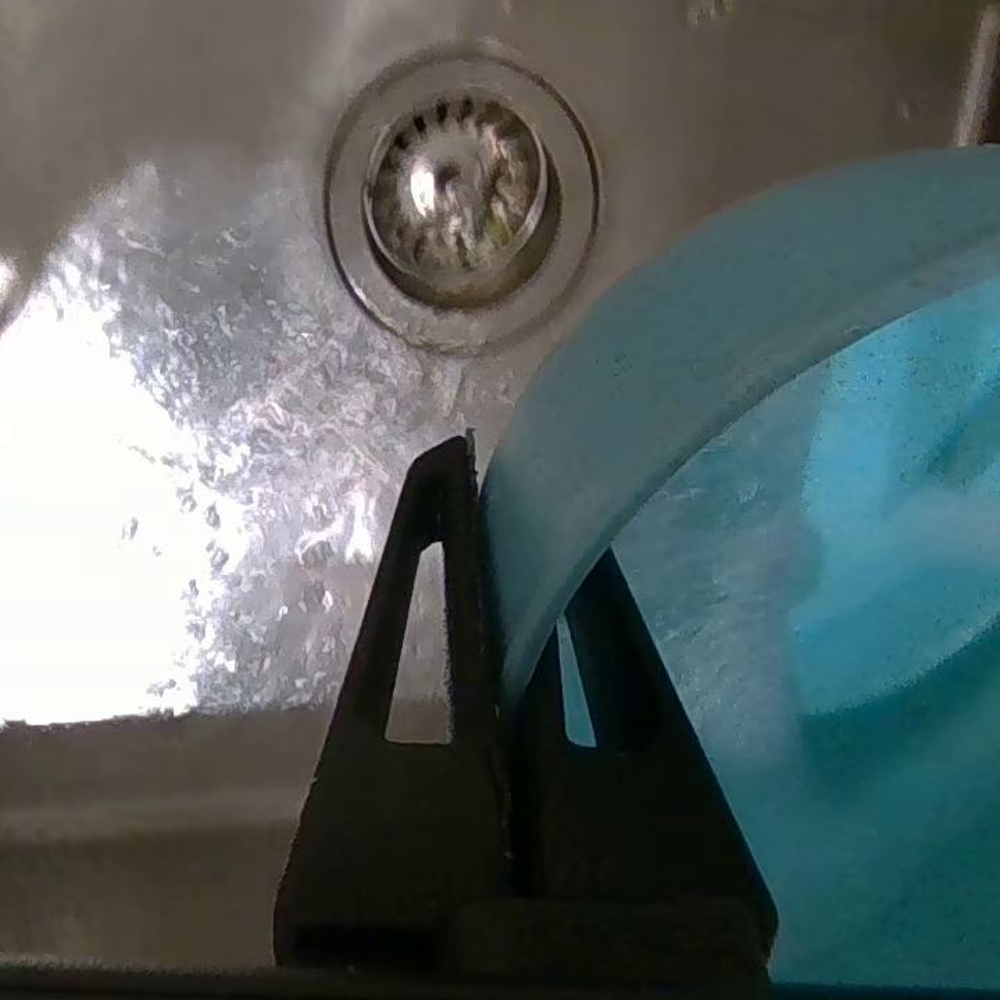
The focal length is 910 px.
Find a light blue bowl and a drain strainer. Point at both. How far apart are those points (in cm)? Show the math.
Light blue bowl: at (947, 553), depth ≈ 15.0 cm
Drain strainer: at (460, 171), depth ≈ 36.8 cm
Difference across the image ≈ 15.8 cm
Depth difference = 36.8 - 15.0 = 21.8 cm
Straight-line distance = √(difference across the image² + depth difference²) = √(15.8² + 21.8²) = 26.9 cm
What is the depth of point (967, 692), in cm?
15.4
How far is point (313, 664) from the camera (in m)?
0.41
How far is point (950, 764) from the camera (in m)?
0.15
